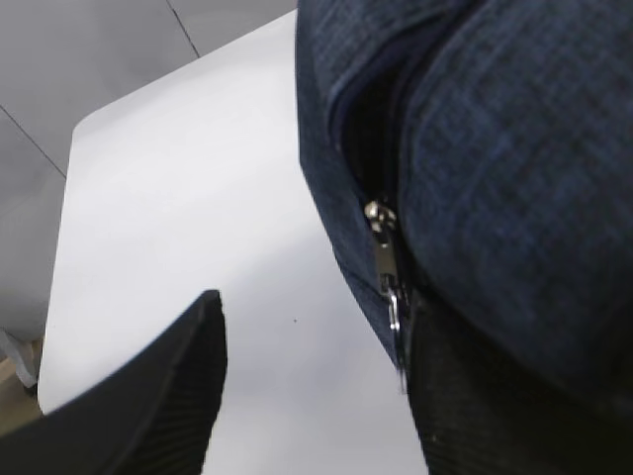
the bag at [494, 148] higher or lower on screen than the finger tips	Higher.
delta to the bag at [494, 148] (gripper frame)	Right: 2.7 cm, up: 5.3 cm, back: 2.9 cm.
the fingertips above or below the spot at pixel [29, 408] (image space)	Above.
